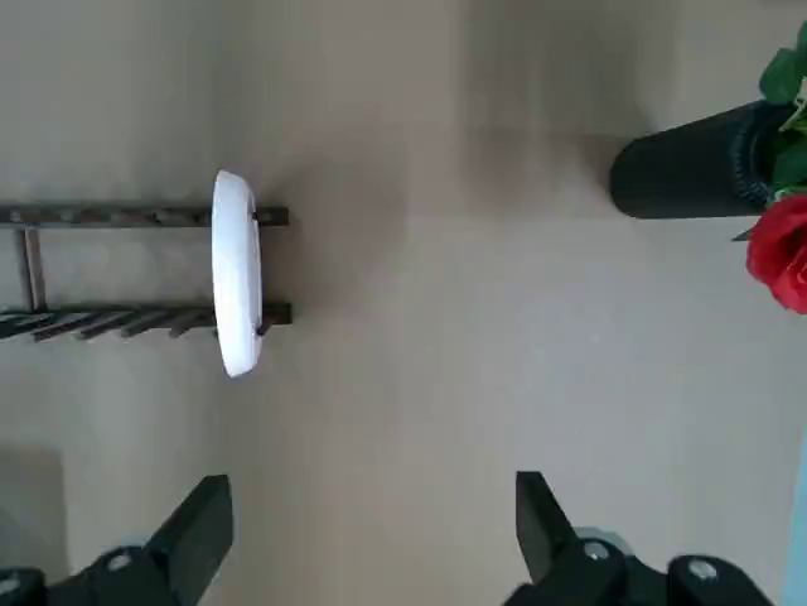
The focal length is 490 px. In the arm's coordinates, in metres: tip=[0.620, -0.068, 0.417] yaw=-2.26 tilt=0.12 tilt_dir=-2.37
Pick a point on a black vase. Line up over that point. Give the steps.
Black vase: at (699, 169)
Where the gripper would land: (356, 307)
Offset right in the picture ≈ 0.301 m
Offset up in the picture ≈ 0.135 m
Picture right, in the arm's axes = (cos(yaw), sin(yaw)) = (cos(-2.26), sin(-2.26)) = (-0.636, -0.772)
Picture up, in the arm's axes = (-sin(yaw), cos(yaw)) = (0.772, -0.636)
Move = offset right * picture right + offset up * picture up = 0.301 * (-0.636, -0.772) + 0.135 * (0.772, -0.636) = (-0.087, -0.318) m
Target = tip + move = (0.620, -0.068) + (-0.087, -0.318) = (0.533, -0.386) m
Length of the move = sqrt((-0.087)^2 + (-0.318)^2) = 0.330 m
Lined up to begin with (within 0.02 m)? 0.330 >= 0.02, so no
